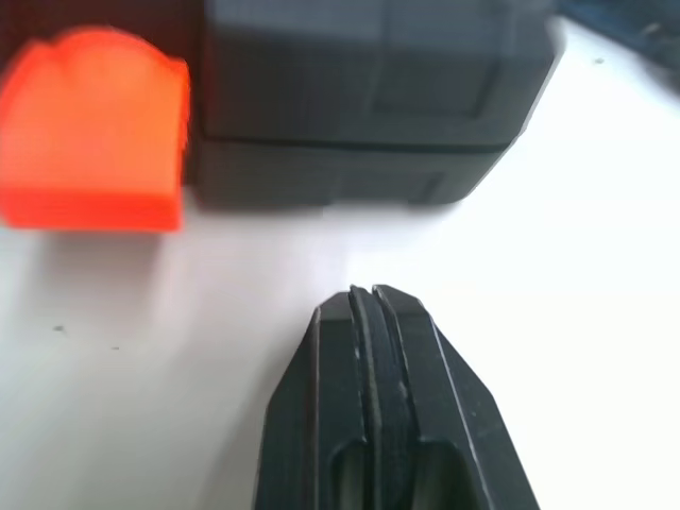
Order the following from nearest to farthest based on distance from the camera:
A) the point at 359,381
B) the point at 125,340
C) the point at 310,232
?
the point at 359,381
the point at 125,340
the point at 310,232

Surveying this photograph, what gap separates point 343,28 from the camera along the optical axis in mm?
84

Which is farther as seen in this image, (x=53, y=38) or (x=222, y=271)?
(x=222, y=271)

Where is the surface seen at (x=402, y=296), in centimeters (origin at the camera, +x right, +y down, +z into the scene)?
(1.2, 0.8, 8.0)

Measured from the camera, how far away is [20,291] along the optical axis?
3.74 inches

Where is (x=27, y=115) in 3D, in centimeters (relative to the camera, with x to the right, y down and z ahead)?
(-5.3, -2.4, 7.0)

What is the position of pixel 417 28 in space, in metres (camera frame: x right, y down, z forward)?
(0.017, -0.051, 0.091)

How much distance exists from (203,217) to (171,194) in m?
0.048

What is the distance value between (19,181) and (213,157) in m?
0.043

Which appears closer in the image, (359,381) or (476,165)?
(359,381)

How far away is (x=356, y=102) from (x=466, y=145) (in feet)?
0.131

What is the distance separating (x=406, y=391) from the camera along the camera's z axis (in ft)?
0.202

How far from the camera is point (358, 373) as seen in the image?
0.063 meters

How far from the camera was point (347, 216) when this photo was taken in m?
0.129

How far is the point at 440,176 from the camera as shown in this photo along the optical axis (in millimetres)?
129

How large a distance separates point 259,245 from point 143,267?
30 millimetres

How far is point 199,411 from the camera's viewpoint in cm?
9.0

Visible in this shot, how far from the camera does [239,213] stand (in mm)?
120

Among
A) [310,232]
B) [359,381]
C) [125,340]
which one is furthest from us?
[310,232]

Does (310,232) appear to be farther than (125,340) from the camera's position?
Yes

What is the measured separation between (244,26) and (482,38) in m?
0.056

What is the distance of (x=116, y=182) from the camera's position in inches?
2.66
